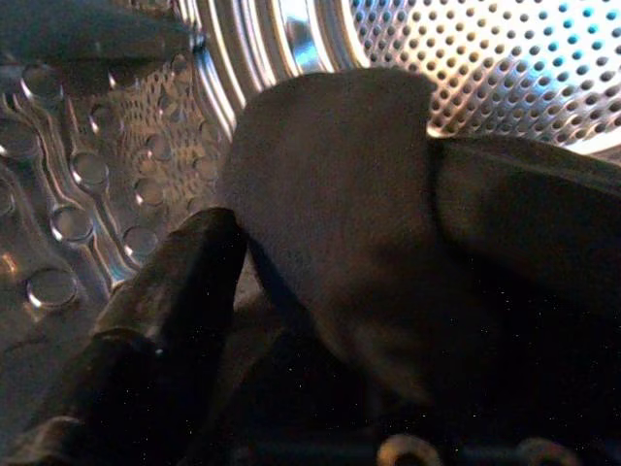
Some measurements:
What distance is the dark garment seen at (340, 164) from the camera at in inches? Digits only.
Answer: 2.9
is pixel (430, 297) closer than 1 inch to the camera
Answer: no
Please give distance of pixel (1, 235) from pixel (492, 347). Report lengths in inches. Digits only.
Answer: 10.0
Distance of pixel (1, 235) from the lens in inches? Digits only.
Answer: 8.7
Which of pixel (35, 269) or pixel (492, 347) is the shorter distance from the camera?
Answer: pixel (492, 347)
